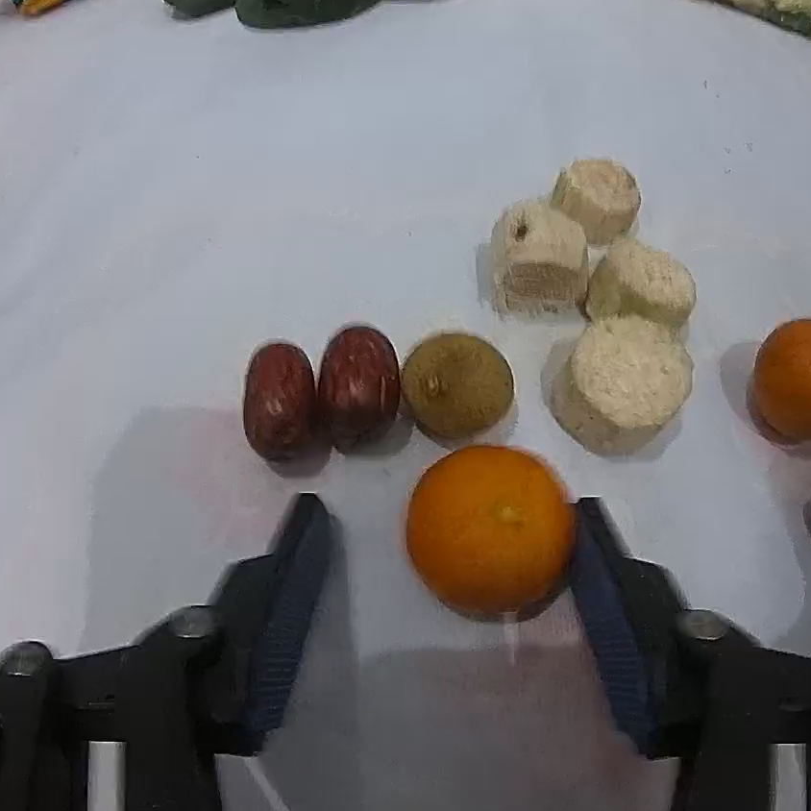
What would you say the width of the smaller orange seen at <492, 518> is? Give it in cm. 3.2 centimeters
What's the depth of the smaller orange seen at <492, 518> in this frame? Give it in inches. 4.1 inches
